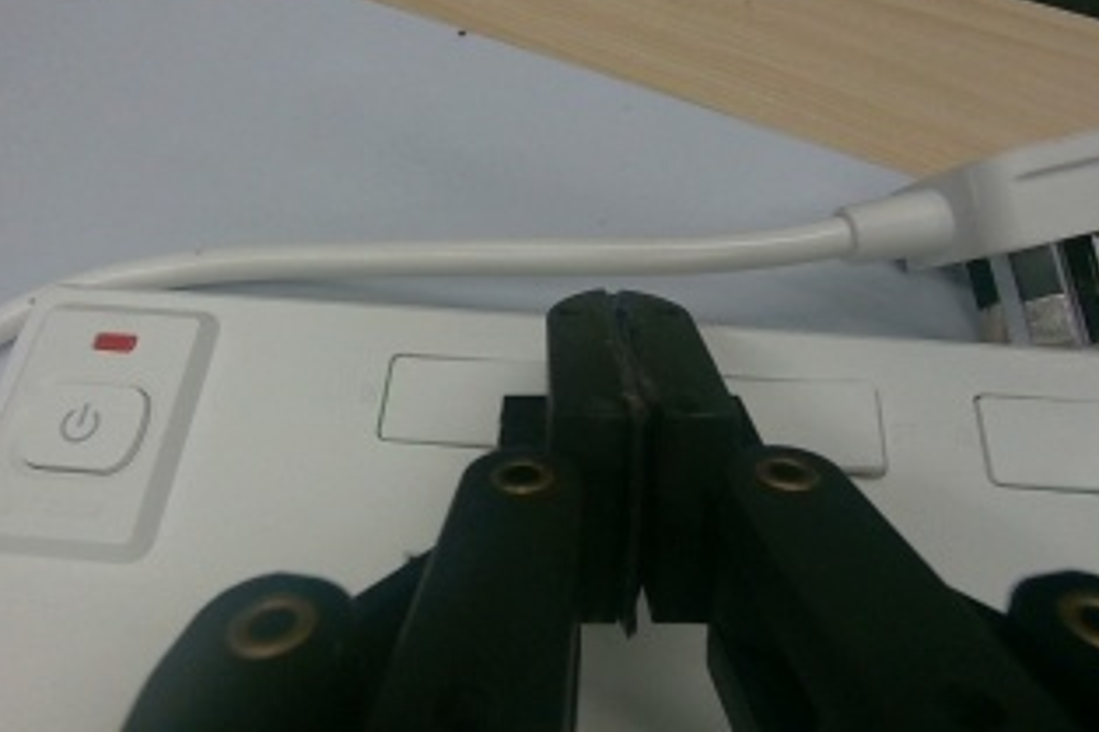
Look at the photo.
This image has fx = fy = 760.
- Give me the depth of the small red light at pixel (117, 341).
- about 11.8 cm
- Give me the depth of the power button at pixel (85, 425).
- about 11.1 cm
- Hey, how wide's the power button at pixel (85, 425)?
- about 1.3 cm
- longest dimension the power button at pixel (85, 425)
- about 1.9 cm
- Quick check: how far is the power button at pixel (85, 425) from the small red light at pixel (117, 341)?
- about 1.4 cm
